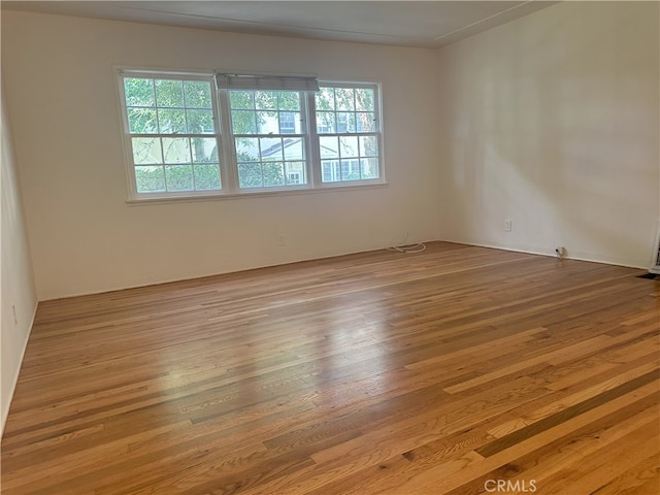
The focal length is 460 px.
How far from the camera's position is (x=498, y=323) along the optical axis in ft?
9.88

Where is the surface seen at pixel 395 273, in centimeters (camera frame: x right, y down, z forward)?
(67, 27, 465)

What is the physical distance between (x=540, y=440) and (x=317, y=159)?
14.1ft

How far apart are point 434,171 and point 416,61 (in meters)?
1.47

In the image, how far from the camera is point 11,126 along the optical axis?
13.1 ft

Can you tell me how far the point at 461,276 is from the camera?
4348 millimetres

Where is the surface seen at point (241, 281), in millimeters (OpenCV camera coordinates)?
(-904, 344, 4688)

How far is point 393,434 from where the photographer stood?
1.81 metres

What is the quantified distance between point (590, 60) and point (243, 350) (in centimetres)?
421

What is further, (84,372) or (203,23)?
(203,23)

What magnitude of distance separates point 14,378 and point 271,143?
3.51 metres

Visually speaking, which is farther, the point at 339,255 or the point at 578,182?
the point at 339,255

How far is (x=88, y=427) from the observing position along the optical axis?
6.51 feet

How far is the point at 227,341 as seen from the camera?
2959 millimetres

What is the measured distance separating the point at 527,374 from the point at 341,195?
12.4ft

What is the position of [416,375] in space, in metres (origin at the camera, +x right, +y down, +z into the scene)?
(0.44, 0.65, 2.31)

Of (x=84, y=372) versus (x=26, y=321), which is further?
(x=26, y=321)

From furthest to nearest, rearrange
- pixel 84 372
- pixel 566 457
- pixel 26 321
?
1. pixel 26 321
2. pixel 84 372
3. pixel 566 457

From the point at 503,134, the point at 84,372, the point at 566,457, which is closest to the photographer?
the point at 566,457

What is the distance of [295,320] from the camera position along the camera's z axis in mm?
3318

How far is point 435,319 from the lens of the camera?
10.4 ft

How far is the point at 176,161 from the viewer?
189 inches

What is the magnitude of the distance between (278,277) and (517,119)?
324 centimetres
